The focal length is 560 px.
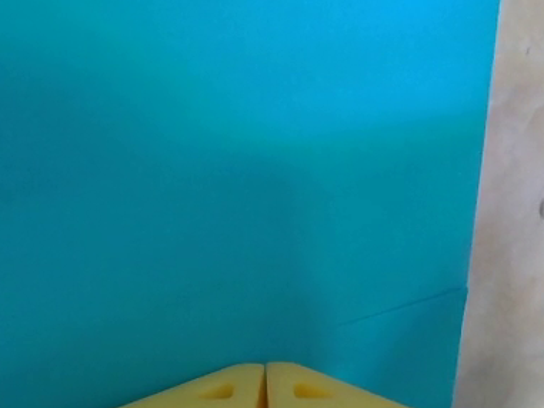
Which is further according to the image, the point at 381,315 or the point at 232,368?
the point at 381,315

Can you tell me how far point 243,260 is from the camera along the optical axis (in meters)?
0.086

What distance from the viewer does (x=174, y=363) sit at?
0.083 meters

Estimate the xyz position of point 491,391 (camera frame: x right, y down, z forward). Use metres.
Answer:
(0.057, 0.048, 0.147)

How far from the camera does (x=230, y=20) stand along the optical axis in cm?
7.4

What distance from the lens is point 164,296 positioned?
7.9 cm

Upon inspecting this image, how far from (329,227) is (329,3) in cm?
3.6

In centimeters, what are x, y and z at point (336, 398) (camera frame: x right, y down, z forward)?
(0.9, 2.6, 7.7)

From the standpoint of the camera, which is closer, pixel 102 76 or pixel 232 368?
pixel 102 76

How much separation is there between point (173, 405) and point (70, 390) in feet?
0.045

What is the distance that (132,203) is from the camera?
7.2cm

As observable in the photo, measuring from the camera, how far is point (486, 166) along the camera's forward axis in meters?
0.121

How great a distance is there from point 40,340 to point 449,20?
86 mm

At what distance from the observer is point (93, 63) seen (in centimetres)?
6.5

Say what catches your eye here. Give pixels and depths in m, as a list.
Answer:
- paper [196,93]: 0.074 m

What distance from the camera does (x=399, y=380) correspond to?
0.390ft

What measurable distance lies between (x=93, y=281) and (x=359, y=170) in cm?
4.8
